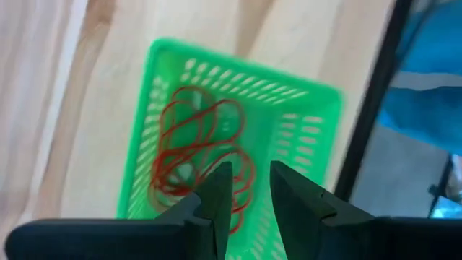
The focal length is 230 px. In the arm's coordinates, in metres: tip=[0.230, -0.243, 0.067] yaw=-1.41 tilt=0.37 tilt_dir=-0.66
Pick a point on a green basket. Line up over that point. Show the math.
Green basket: pixel (217, 137)
Going straight down, the gripper lands at: (220, 147)
Gap right in the picture ≈ -0.002 m
Gap up in the picture ≈ 0.008 m
Picture right, in the arm's axes = (cos(yaw), sin(yaw)) = (cos(-1.41), sin(-1.41)) = (0.160, -0.987)
Picture up, in the arm's axes = (-sin(yaw), cos(yaw)) = (0.987, 0.160)
Move = gap right × picture right + gap up × picture up = -0.002 × (0.160, -0.987) + 0.008 × (0.987, 0.160) = (0.008, 0.003) m
Goal = tip + move = (0.230, -0.243) + (0.008, 0.003) = (0.238, -0.240) m
Distance to move = √(0.008² + 0.003²) = 0.009 m
Already lined up (within 0.02 m)? 0.009 < 0.02, so yes
